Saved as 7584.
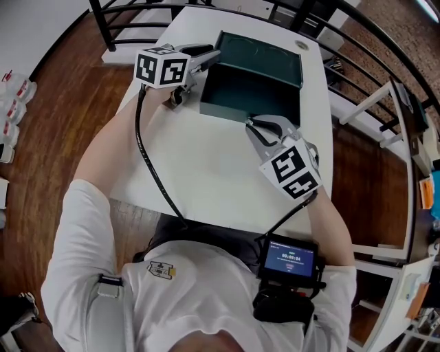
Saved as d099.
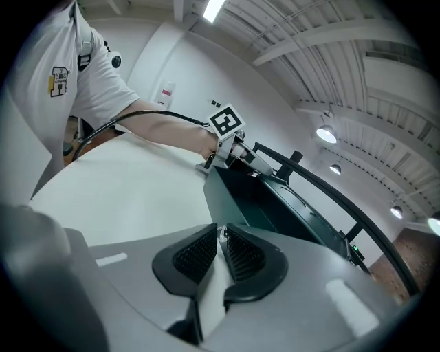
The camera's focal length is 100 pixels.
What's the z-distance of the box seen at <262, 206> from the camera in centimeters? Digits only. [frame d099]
23.9
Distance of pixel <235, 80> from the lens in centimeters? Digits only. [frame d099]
188.4
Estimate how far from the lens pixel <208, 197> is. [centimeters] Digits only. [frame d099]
18.6
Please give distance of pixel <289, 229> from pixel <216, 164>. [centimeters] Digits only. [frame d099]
21.1
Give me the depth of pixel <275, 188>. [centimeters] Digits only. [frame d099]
24.0
